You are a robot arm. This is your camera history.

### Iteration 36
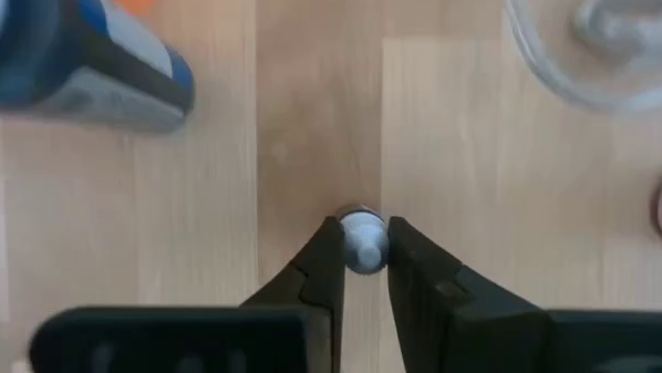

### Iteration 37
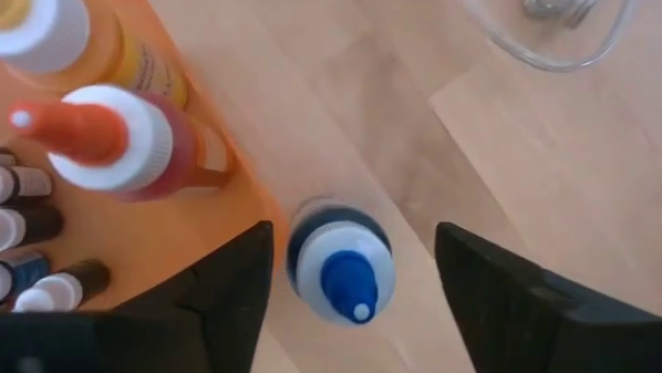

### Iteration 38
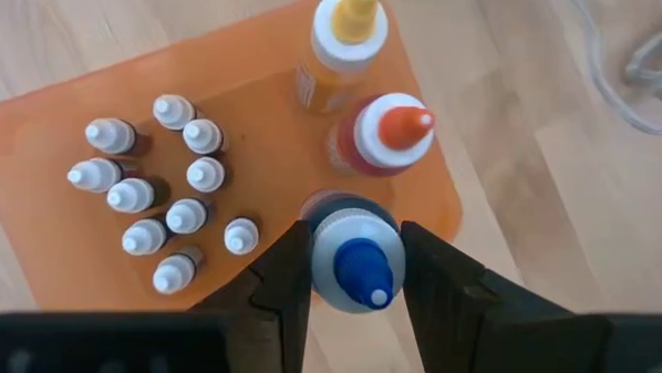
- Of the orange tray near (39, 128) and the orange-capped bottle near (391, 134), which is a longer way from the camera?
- The orange tray.
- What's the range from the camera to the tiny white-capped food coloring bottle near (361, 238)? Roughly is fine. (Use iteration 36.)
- 98 millimetres.
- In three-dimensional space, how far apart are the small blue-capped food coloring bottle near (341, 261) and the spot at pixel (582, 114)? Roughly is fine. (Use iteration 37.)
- 190 millimetres.
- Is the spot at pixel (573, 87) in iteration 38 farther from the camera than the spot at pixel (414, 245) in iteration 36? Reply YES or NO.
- YES.
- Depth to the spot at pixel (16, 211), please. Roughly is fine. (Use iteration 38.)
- 204 millimetres.
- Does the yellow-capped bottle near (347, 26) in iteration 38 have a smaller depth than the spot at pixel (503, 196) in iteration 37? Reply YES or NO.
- YES.
